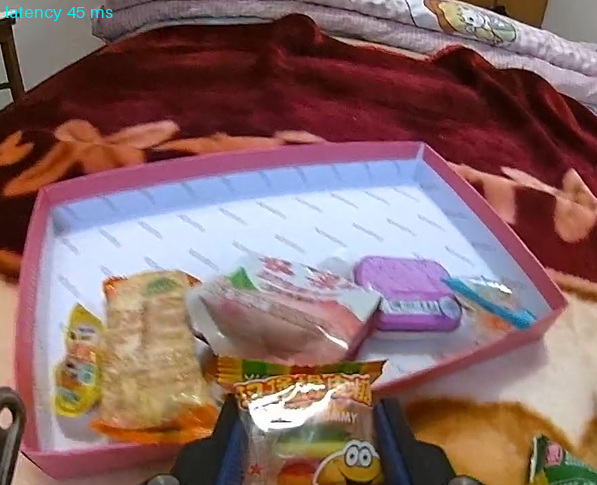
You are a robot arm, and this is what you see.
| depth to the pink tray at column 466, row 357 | 0.177 m |
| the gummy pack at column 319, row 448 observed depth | 0.098 m |
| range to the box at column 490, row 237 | 0.263 m |
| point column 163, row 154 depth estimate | 0.299 m |
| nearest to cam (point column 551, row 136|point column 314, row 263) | point column 314, row 263 |
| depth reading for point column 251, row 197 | 0.285 m |
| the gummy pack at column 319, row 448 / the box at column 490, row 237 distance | 0.215 m |
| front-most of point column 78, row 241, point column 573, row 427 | point column 573, row 427 |
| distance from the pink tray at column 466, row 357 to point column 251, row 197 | 0.175 m |
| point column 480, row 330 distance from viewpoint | 0.206 m |
